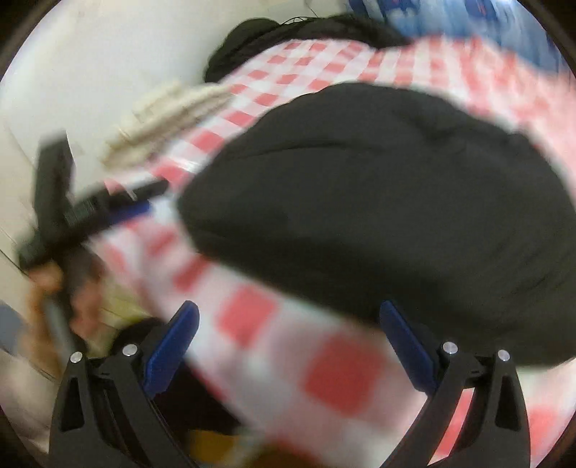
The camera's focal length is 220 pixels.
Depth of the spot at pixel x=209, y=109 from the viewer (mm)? around 464 millimeters
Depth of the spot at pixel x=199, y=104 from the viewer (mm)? around 433 millimeters
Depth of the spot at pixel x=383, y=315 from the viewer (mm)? around 110 millimeters
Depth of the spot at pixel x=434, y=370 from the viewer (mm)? around 56 millimeters
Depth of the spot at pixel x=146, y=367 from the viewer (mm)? around 59 millimeters
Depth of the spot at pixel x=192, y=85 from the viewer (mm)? around 702 millimeters
